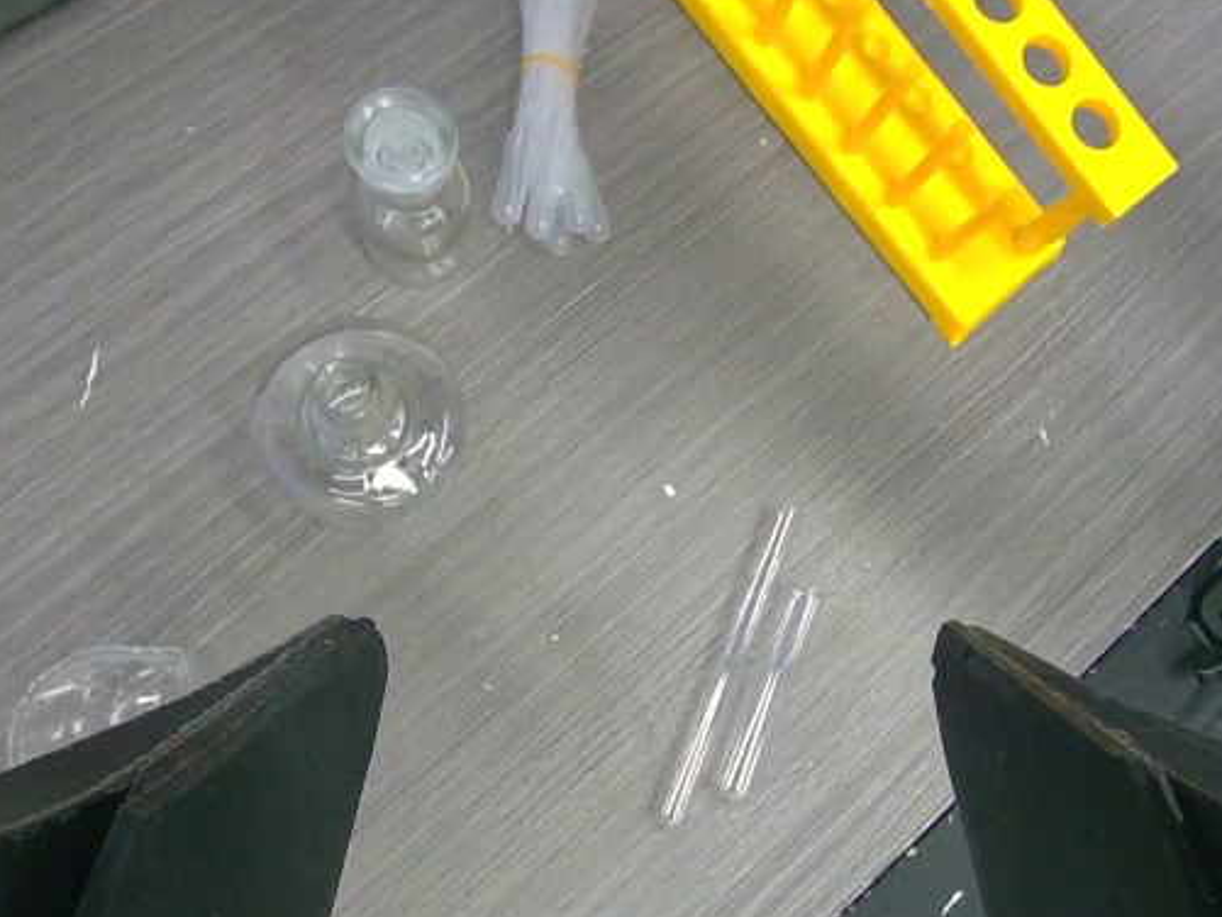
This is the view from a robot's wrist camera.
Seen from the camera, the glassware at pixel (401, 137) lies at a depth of 13.0 inches.
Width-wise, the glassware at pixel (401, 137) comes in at 1.6 inches.
